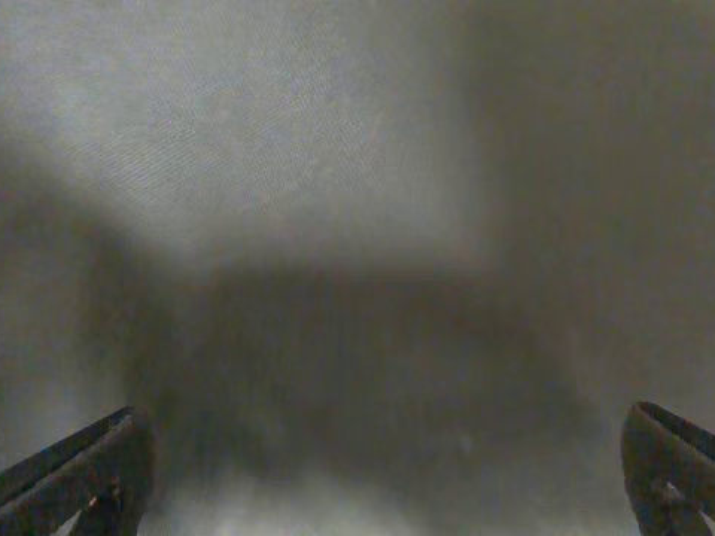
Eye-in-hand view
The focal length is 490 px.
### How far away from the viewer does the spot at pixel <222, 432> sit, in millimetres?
Roughly 116 mm

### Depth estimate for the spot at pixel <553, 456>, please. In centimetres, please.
Roughly 11.5 cm

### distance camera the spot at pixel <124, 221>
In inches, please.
Roughly 4.6 in

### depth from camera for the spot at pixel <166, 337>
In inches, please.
Roughly 4.6 in

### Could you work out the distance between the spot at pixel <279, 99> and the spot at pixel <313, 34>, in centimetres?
Roughly 1.8 cm

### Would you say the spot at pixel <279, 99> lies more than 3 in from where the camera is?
Yes

